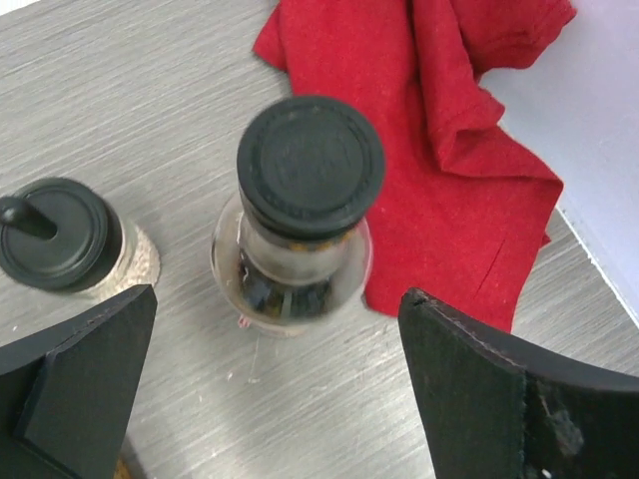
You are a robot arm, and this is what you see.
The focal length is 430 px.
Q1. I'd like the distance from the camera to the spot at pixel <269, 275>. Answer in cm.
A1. 14.5 cm

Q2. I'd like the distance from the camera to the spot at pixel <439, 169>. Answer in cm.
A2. 33.3 cm

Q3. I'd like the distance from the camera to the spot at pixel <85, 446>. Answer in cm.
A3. 9.5 cm

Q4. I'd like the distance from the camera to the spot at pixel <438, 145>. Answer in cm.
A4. 30.7 cm

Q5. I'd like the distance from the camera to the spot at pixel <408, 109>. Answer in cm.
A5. 33.6 cm

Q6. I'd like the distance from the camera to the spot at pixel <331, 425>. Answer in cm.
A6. 31.1 cm

